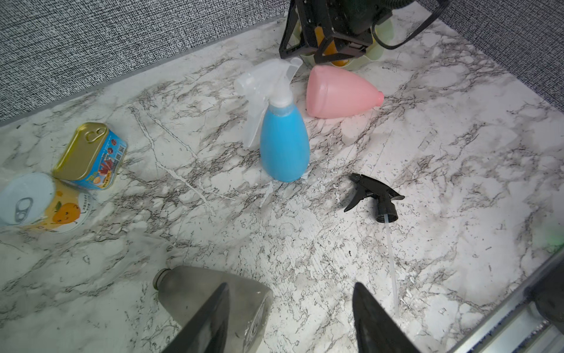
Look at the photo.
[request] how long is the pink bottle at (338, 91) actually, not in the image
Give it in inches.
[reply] 5.8 inches
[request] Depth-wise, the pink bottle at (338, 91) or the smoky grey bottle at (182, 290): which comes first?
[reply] the smoky grey bottle
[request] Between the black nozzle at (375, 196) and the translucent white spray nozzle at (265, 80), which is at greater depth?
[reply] the black nozzle
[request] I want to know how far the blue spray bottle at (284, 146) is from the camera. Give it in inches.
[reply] 10.3 inches
